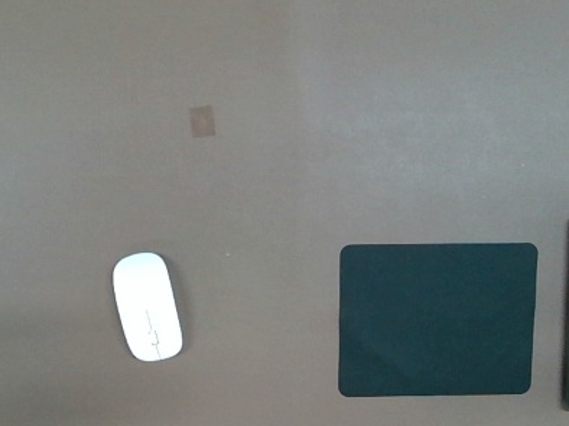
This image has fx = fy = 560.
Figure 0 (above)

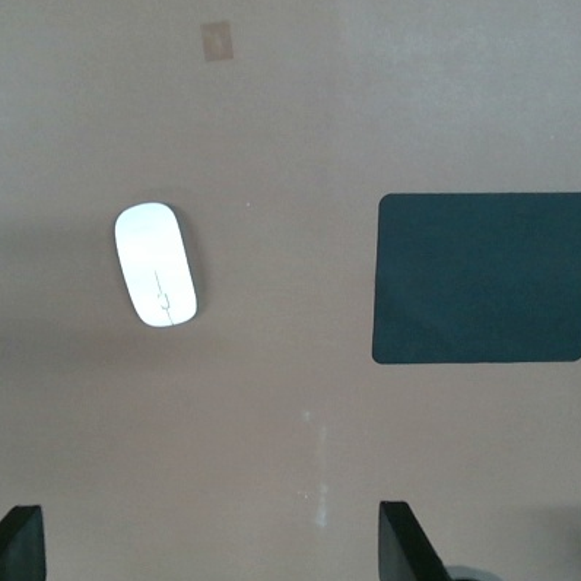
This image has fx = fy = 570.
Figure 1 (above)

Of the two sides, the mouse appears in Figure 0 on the left.
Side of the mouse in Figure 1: left.
